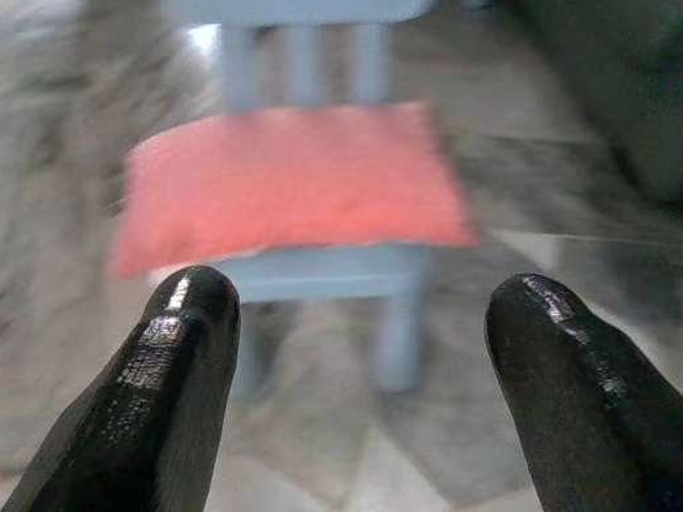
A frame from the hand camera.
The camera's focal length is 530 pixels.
[request] How far is point (514,502) from me, looking through this camera?
[reply] Roughly 724 millimeters from the viewpoint.
[request] Where in the image can you see the pillow?
[reply] (293,184)
[request] Which one is more distant from the lens: point (35,227) or point (316,207)?
[reply] Point (35,227), it's more distant.
